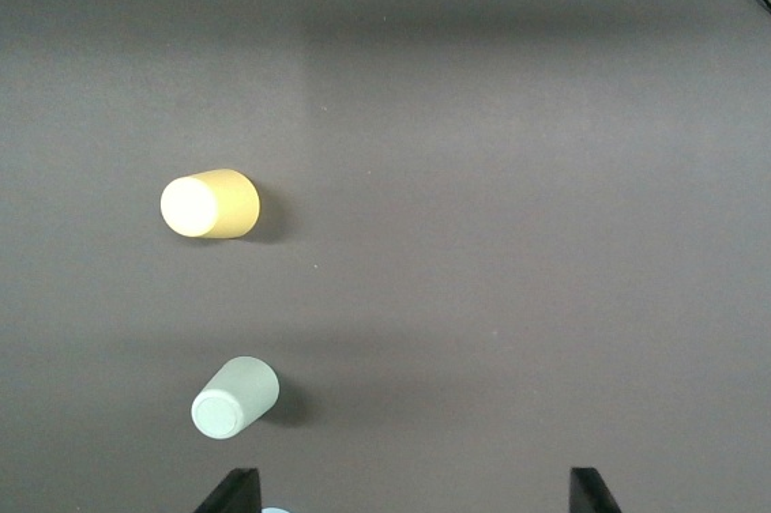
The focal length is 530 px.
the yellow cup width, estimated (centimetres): 6.6
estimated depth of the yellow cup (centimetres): 50.7
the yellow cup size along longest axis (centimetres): 10.1
